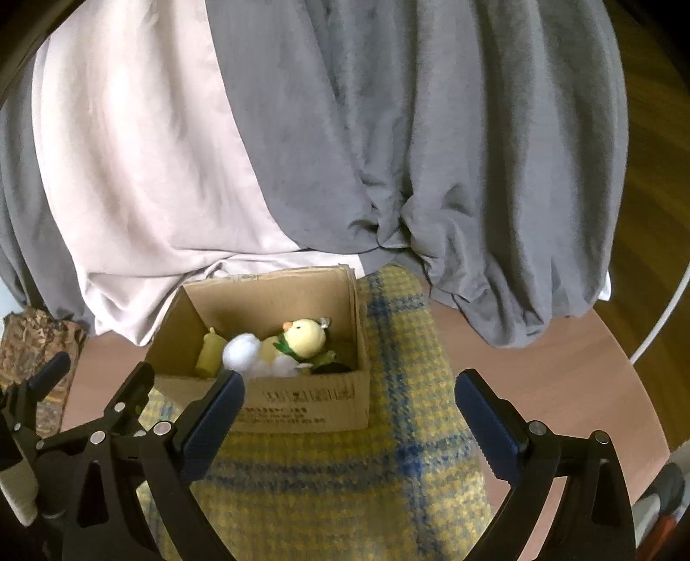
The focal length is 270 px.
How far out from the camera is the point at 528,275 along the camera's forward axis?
0.333 m

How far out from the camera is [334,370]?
32.5cm

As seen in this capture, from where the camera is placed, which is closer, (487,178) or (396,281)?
(487,178)

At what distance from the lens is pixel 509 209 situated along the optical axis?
1.034 ft

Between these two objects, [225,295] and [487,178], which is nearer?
[225,295]

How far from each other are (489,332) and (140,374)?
0.459 m

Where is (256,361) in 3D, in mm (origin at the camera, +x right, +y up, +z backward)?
(-88, -63, -242)

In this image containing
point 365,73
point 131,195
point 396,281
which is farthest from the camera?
point 396,281

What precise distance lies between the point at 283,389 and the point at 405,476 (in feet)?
0.603

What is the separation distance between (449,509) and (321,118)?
0.503 meters

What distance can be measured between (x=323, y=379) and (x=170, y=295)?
0.419 m

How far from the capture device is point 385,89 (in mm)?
328

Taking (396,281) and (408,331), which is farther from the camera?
(396,281)

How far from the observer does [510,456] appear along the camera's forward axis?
57mm

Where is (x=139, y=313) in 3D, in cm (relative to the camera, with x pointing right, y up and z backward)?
(-40.5, -3.3, -39.9)

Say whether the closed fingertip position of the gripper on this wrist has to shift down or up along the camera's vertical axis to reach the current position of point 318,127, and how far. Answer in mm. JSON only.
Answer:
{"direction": "up", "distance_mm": 258}

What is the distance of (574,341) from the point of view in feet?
1.224

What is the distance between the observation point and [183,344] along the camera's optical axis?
296 millimetres

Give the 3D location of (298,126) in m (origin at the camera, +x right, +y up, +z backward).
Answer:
(-0.067, 0.229, -0.301)

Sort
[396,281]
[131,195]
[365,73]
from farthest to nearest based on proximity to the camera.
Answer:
[396,281]
[131,195]
[365,73]

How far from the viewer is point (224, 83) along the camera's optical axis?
284 millimetres

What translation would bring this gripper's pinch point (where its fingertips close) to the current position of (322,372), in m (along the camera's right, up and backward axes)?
(-0.032, -0.058, -0.190)

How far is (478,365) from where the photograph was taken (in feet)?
1.220

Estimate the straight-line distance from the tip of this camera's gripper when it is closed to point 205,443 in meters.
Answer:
0.078

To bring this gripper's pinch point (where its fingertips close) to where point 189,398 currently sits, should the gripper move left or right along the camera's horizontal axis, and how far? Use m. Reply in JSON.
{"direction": "left", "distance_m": 0.170}

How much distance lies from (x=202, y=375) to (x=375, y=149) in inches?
16.42

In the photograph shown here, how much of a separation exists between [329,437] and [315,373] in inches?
3.43
